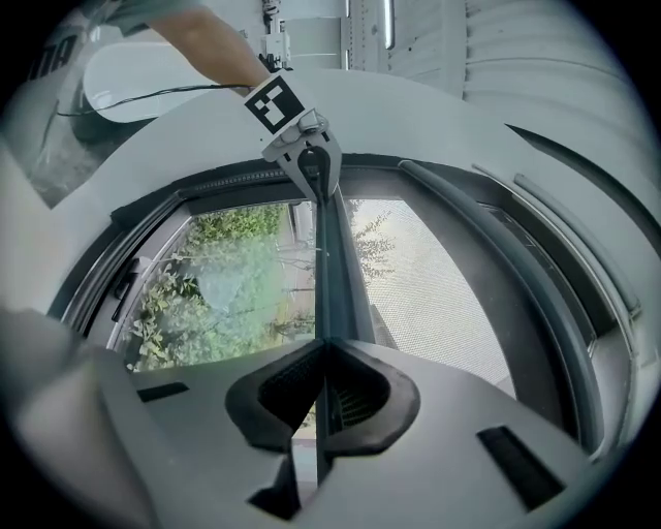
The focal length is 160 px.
**How far is point (252, 148) away from point (286, 348) (inches)? A rough figure will do. Use a full sentence.**
The straight-line distance between point (252, 148) and point (286, 348) is 20 in.

**need distance point (351, 165) to point (298, 153)
Answer in inches. A rough figure will do. Use a full sentence.**
Point (351, 165) and point (298, 153) sit about 10 in from each other.

**Which is the far one, point (239, 130) or point (298, 153)? Use a full sentence.**
When point (239, 130) and point (298, 153) are compared by camera distance, the farther is point (239, 130).

**What is the distance between the camera and point (351, 165) (inches)? A rough figure will do. Use a full sentence.**
Judging by eye, point (351, 165) is 16 in from the camera.

**What margin of depth does point (252, 148) have over point (286, 348) (inches)? A rough figure will do. Use a full sentence.**
Compared with point (286, 348), point (252, 148) is farther from the lens by 11 in.

